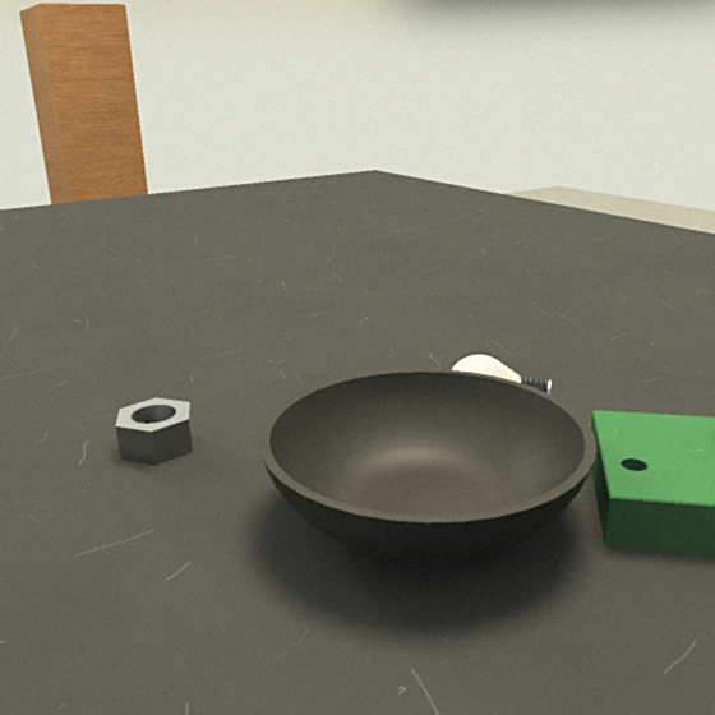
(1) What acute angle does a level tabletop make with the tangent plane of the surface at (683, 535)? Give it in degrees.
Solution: ~90 degrees
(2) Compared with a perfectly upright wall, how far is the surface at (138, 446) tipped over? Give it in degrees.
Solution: ~0 degrees
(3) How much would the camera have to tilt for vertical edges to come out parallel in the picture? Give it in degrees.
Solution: ~21 degrees
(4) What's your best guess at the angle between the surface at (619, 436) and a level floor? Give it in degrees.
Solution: ~0 degrees
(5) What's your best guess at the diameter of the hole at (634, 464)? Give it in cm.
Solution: ~0.8 cm
